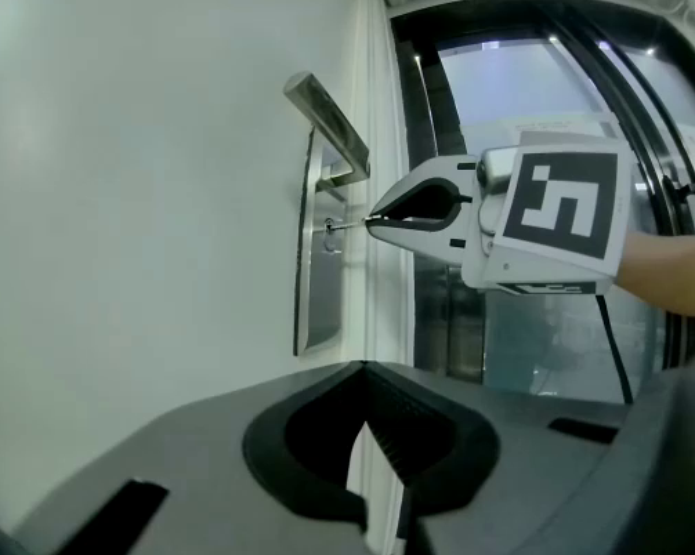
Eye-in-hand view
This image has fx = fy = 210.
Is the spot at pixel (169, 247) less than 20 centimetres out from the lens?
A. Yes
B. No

A. Yes

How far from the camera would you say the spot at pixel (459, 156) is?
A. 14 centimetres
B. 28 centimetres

A. 14 centimetres

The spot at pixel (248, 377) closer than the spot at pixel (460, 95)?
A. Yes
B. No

A. Yes

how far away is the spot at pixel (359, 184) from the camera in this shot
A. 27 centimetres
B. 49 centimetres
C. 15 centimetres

A. 27 centimetres

